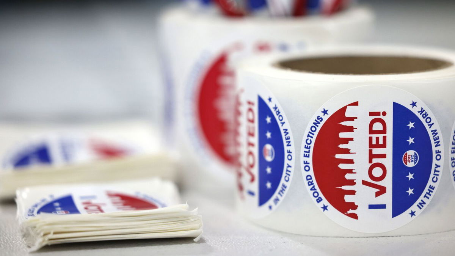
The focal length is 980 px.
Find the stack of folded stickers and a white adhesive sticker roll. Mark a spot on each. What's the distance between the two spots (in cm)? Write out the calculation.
Stack of folded stickers: at (104, 212), depth ≈ 34.0 cm
White adhesive sticker roll: at (214, 74), depth ≈ 41.0 cm
Offset across the image ≈ 6.4 cm
Depth offset = 41.0 - 34.0 = 7.0 cm
Straight-line distance = √(offset across the image² + depth offset²) = √(6.4² + 7.0²) = 9.5 cm
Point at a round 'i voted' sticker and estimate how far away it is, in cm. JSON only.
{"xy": [373, 158], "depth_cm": 33.3}
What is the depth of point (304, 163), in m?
0.339
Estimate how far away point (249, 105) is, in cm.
35.7
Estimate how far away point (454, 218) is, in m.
0.346
